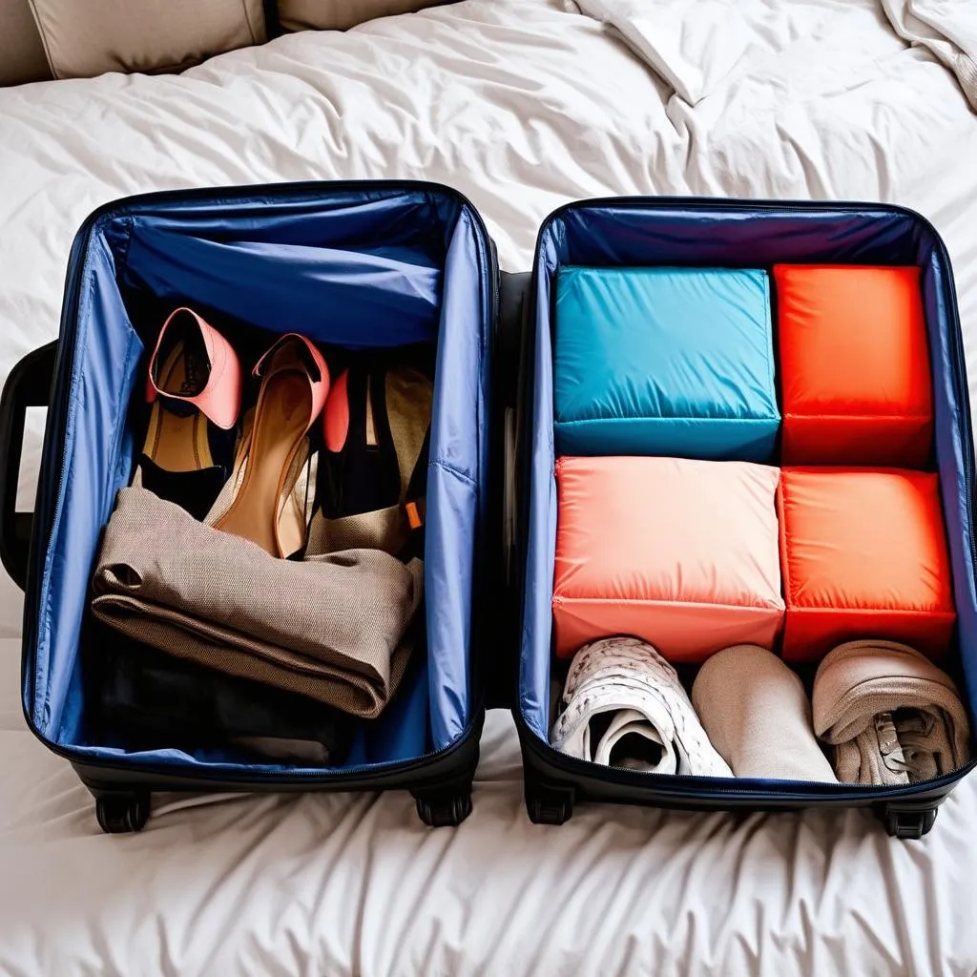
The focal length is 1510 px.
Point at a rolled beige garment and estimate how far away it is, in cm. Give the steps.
Position in the image: (759, 717)
Endpoints: (711, 656), (830, 782)
Size in pixels = √((830 - 711)² + (782 - 656)²) = 173 px
True size ≈ 15.1 cm
Depth = focal length · true size / size in pixels = 1510 · 15.1 / 173 = 131.8 cm
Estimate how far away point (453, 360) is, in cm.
137.0
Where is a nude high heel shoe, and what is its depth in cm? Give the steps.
Position in the image: (275, 450)
Endpoints: (255, 542), (300, 337)
Size in pixels = √((300 - 255)² + (542 - 337)²) = 210 px
True size ≈ 20.7 cm
Depth = focal length · true size / size in pixels = 1510 · 20.7 / 210 = 148.8 cm
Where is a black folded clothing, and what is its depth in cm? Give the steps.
Position in the image: (212, 710)
Endpoints: (98, 683), (351, 741)
Size in pixels = √((351 - 98)² + (741 - 683)²) = 260 px
True size ≈ 22.4 cm
Depth = focal length · true size / size in pixels = 1510 · 22.4 / 260 = 130.1 cm
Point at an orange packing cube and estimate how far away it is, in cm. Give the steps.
Position in the image: (854, 366)
Endpoints: (839, 267), (869, 464)
Size in pixels = √((869 - 839)² + (464 - 267)²) = 199 px
True size ≈ 18.6 cm
Depth = focal length · true size / size in pixels = 1510 · 18.6 / 199 = 141.1 cm
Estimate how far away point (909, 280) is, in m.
1.423
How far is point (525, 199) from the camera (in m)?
1.644
